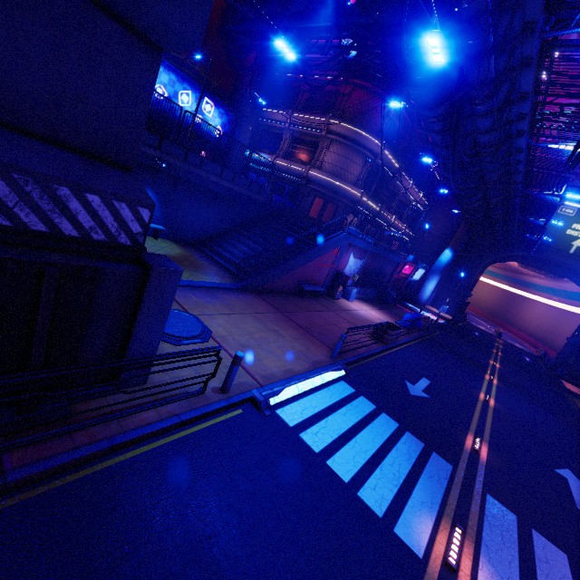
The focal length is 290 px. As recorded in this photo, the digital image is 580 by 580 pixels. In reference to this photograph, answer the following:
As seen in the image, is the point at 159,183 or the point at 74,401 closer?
the point at 74,401

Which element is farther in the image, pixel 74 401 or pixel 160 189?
pixel 160 189

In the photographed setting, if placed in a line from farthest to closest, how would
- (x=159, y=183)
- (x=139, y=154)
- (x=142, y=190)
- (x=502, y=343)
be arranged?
1. (x=502, y=343)
2. (x=159, y=183)
3. (x=139, y=154)
4. (x=142, y=190)

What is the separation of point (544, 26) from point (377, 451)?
43.4 feet

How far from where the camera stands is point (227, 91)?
23.0 m

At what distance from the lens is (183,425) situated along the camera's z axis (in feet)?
19.1

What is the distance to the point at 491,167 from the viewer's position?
55.3 ft

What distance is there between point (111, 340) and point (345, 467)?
5.64 m

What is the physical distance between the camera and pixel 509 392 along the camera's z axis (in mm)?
17719

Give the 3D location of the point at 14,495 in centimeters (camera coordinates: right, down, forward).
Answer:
(-359, 268, 379)

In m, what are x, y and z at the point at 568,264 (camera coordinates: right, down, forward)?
(33.87, -3.14, 35.25)

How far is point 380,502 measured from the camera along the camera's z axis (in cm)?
605

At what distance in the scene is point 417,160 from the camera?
3541cm

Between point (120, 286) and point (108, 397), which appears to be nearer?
point (120, 286)

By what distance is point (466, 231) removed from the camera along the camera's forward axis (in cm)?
3841

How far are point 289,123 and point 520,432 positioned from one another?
30.2m

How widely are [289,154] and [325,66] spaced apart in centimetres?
808

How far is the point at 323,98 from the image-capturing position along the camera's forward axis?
28297 millimetres

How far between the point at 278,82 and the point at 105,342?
35241mm

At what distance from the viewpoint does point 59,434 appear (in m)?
4.49

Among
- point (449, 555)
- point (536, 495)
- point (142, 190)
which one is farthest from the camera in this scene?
point (536, 495)

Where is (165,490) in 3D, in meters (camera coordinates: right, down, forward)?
(-1.97, 3.17, 4.57)

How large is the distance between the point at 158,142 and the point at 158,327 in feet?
42.3
